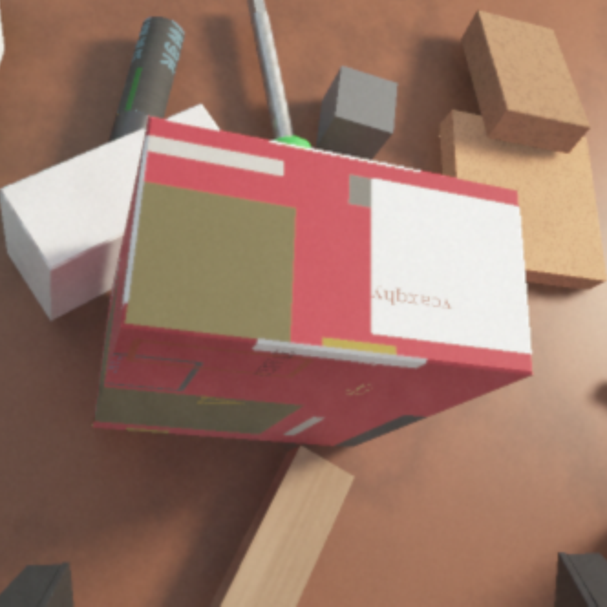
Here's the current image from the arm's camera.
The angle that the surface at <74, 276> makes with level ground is 90°.
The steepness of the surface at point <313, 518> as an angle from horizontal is 0°.
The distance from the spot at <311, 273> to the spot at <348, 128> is 6 in.
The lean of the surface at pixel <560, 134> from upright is 14°.
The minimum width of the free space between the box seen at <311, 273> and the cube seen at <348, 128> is 3 in.
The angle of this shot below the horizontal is 65°.
